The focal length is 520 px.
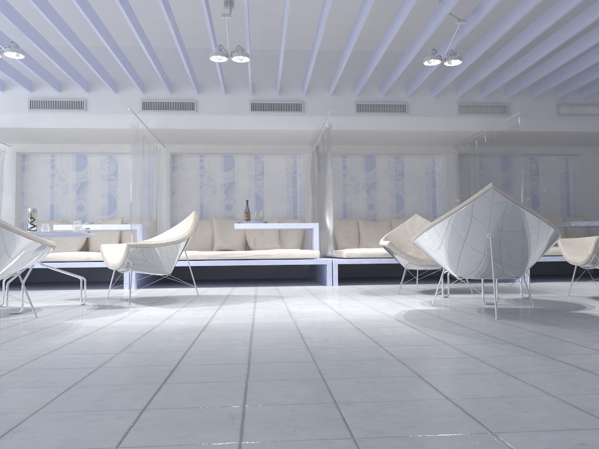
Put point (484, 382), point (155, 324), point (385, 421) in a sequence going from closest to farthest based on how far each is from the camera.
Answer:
point (385, 421), point (484, 382), point (155, 324)

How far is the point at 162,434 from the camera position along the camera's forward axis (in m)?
1.09

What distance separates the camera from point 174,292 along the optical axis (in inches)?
203

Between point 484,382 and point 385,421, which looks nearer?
point 385,421

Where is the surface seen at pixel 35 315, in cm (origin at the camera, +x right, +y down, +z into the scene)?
(-162, 56, 317)

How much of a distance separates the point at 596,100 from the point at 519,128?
205 centimetres

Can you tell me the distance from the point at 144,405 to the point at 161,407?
5 centimetres

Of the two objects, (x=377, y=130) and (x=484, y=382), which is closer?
(x=484, y=382)

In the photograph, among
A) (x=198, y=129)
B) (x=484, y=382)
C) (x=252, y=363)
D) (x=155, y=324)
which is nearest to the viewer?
(x=484, y=382)

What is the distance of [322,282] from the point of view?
6.26 m

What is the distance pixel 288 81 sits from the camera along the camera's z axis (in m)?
6.88

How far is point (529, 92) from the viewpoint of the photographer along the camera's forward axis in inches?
280

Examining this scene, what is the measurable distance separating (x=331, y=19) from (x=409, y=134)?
1.99 meters

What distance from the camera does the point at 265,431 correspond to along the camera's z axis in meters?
1.11

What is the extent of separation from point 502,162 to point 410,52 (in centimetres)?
190

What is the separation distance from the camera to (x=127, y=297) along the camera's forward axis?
4.59 m

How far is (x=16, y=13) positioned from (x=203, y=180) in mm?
3615

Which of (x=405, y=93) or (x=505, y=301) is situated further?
(x=405, y=93)

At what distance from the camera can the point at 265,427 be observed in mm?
1131

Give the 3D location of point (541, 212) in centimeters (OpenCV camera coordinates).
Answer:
(387, -19, 830)

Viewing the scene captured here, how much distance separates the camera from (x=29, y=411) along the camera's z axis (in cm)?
126

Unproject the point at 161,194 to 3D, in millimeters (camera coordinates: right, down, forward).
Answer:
(-1996, -428, 7517)

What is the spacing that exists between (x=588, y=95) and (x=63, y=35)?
21.3 ft
